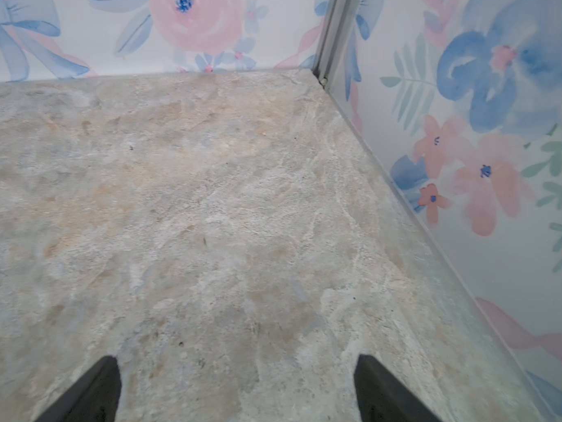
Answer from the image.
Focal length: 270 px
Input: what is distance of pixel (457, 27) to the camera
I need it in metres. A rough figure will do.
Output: 0.33 m
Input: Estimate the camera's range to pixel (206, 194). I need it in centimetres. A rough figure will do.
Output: 31 cm
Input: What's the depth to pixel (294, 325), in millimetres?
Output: 241 mm
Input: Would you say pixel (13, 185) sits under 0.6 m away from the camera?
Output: yes
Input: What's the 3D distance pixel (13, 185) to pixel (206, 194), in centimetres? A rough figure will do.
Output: 21 cm
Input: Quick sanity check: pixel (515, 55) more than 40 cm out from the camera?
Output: no
